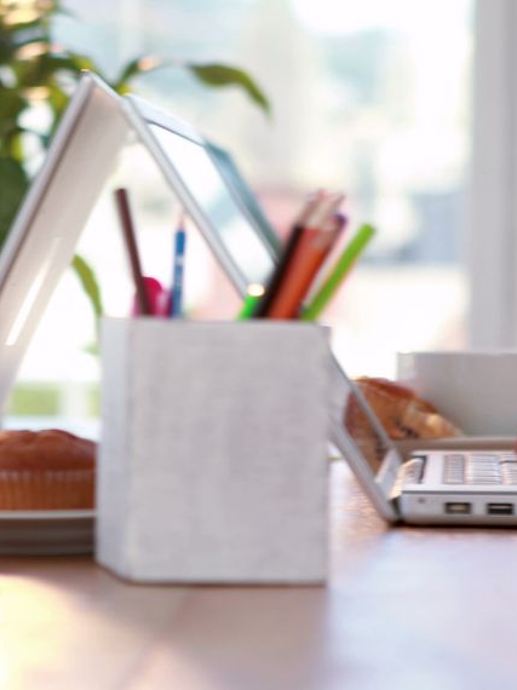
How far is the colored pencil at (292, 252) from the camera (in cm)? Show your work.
Edges: (322, 190), (254, 318)
True size across the line of sight: about 5.4 cm
Apparent size = sqrt((322 - 254)^2 + (318 - 190)^2) = 145 px
Focal length: about 2700 px
Depth = focal length * true size / apparent size = 2700 * 5.4 / 145 = 100.6 cm
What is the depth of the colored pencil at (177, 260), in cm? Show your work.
Edges: (180, 216), (175, 318)
True size across the line of sight: about 3.9 cm
Apparent size = sqrt((180 - 175)^2 + (318 - 216)^2) = 102 px
Depth = focal length * true size / apparent size = 2700 * 3.9 / 102 = 103.2 cm
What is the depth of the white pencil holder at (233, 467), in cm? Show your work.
Edges: (218, 321), (218, 584)
True size across the line of sight: about 9.8 cm
Apparent size = 584 - 321 = 263 px
Depth = focal length * true size / apparent size = 2700 * 9.8 / 263 = 100.6 cm
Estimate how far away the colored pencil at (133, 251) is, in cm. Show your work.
Edges: (120, 187), (146, 316)
True size across the line of sight: about 5.0 cm
Apparent size = sqrt((146 - 120)^2 + (316 - 187)^2) = 132 px
Depth = focal length * true size / apparent size = 2700 * 5.0 / 132 = 102.3 cm
